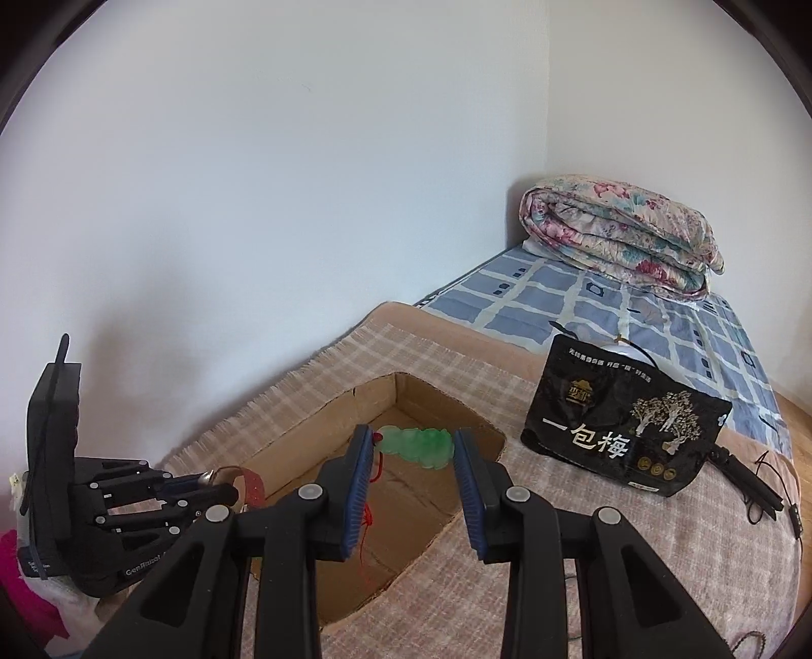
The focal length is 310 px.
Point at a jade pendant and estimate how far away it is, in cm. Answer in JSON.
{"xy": [417, 446], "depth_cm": 12.4}
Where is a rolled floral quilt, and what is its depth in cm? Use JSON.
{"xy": [619, 233], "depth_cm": 77.8}
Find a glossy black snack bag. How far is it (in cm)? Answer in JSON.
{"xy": [624, 436], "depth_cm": 27.7}
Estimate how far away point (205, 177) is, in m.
0.258
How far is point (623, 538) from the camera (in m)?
0.054
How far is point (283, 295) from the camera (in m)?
0.423
